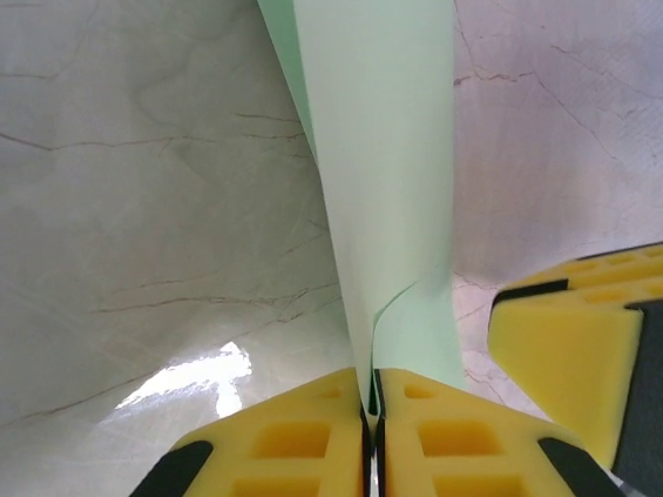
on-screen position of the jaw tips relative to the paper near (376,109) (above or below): Below.
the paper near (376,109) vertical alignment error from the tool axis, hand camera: 43 millimetres up.
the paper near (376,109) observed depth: 128 millimetres.
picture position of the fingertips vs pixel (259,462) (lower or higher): Higher.
